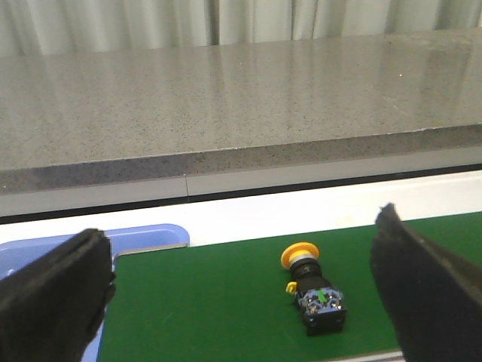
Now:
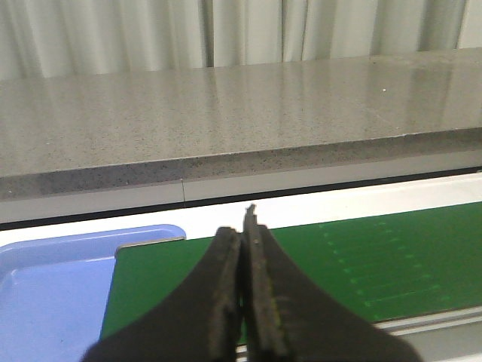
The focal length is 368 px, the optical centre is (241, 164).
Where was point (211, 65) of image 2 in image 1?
[216, 43]
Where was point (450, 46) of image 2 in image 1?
[471, 23]
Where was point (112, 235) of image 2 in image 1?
[112, 236]
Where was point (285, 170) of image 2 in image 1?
[295, 165]
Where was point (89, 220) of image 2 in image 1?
[88, 215]
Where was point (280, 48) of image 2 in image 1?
[290, 25]
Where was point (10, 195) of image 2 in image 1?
[5, 190]
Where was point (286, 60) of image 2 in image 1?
[296, 38]
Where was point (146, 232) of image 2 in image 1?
[147, 233]
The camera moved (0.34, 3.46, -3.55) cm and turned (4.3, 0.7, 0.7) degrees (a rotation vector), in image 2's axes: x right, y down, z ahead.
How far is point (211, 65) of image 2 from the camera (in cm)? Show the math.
Match in image 1: (216, 43)
Lens distortion: small
Without the rotation = (216, 43) rotated by (-4.3, -0.7, -0.7) degrees = (211, 73)
Disparity in y = 73 − 65 = 8 px, too small to triangulate
Depth ≈ 117.8 cm
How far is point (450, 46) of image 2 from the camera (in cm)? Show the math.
Match in image 1: (471, 23)
Lens distortion: small
Without the rotation = (471, 23) rotated by (-4.3, -0.7, -0.7) degrees = (458, 52)
Disparity in x = 458 − 450 = 8 px, too small to triangulate
Depth ≈ 126.2 cm
